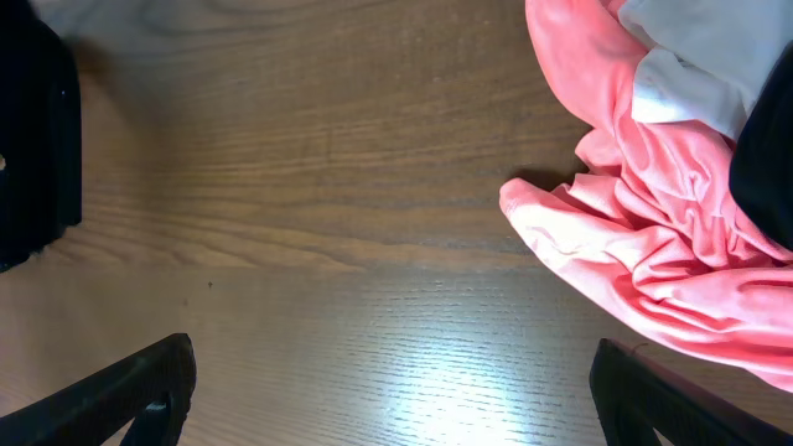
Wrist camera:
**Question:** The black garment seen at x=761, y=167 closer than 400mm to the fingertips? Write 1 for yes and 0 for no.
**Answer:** 1

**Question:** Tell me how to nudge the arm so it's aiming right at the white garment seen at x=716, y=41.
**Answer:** Translate 146mm to the right and 70mm up.

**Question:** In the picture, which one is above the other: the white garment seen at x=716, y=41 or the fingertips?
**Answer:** The white garment seen at x=716, y=41 appears above the fingertips in the picture.

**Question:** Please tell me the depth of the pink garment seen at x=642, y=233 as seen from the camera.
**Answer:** Roughly 206mm from the viewpoint.

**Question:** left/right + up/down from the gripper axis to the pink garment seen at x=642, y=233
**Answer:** The sideways and vertical offset from the gripper's axis to the pink garment seen at x=642, y=233 is 128mm to the right and 20mm down.

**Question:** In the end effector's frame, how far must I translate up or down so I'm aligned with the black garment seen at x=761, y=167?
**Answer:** The gripper's vertical error to the black garment seen at x=761, y=167, expressed in its own frame, is 21mm up.

